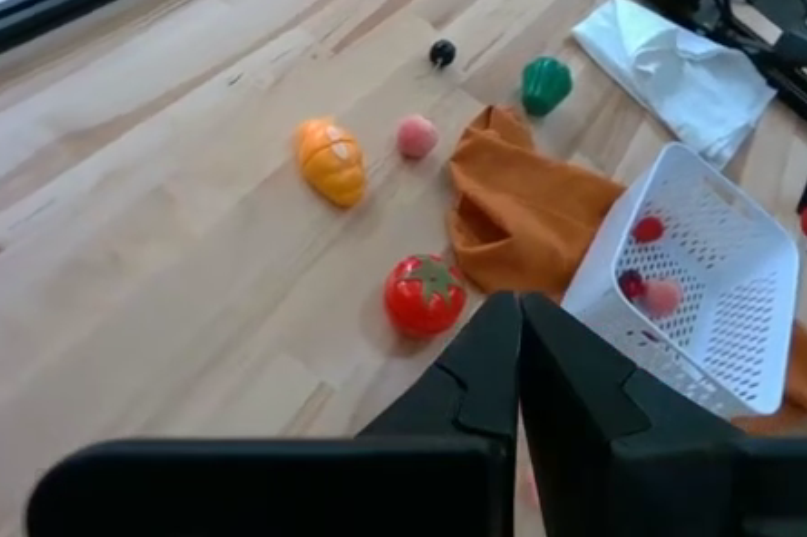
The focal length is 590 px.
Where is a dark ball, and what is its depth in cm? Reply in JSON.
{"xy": [443, 49], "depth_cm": 54.4}
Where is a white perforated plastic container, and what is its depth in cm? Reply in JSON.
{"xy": [713, 349], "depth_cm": 48.8}
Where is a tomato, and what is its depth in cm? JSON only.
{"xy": [423, 283], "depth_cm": 37.8}
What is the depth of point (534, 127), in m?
0.567
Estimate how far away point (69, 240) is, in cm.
34.8
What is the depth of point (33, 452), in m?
0.293
